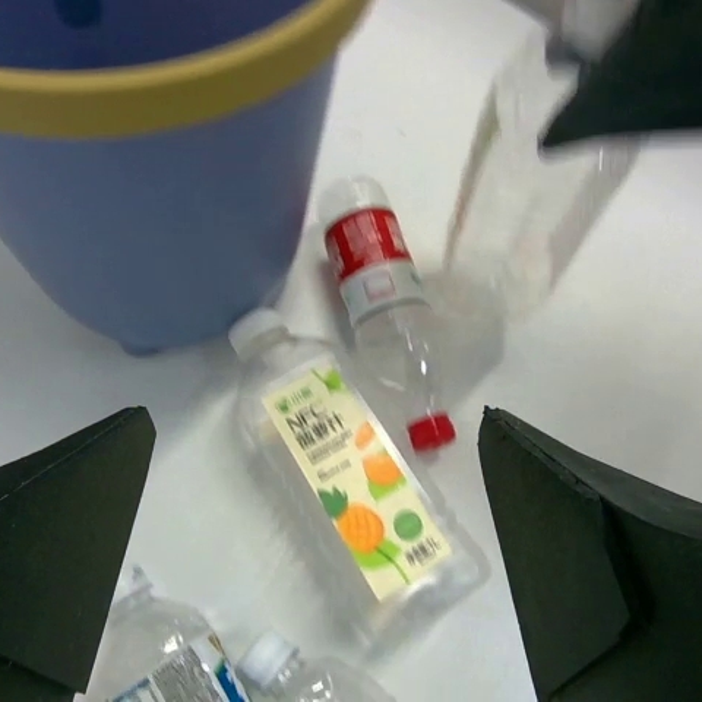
> I'm curious how wide the bottle @ (x=394, y=322) is.
[A] 3.2 centimeters [B] 1.7 centimeters [C] 5.9 centimeters
[C]
> Which one's nearer, the bottle @ (x=394, y=322) or the wide white cap @ (x=269, y=654)?
[A] the wide white cap [B] the bottle
[A]
> How far is the wide white cap @ (x=269, y=654) located from the bottle @ (x=394, y=322)?
[A] 37.9 centimeters [B] 100.4 centimeters [C] 23.3 centimeters [D] 61.7 centimeters
[C]
> Longest side of the bottle @ (x=394, y=322) — how long?
[A] 47.0 centimeters [B] 11.2 centimeters [C] 23.0 centimeters
[C]
